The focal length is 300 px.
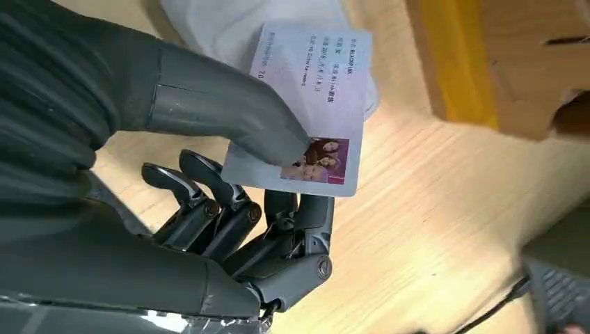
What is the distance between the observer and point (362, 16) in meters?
0.222

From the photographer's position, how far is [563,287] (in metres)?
0.454

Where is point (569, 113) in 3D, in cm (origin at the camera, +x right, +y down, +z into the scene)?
(16.6, -3.4, 18.1)

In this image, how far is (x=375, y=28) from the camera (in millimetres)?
229

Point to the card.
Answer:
[316, 97]

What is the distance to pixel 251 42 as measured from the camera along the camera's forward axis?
0.168 metres

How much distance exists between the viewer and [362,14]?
22.1 cm

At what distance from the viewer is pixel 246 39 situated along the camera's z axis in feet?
0.545

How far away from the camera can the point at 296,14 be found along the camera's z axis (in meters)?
0.173

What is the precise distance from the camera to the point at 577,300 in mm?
485
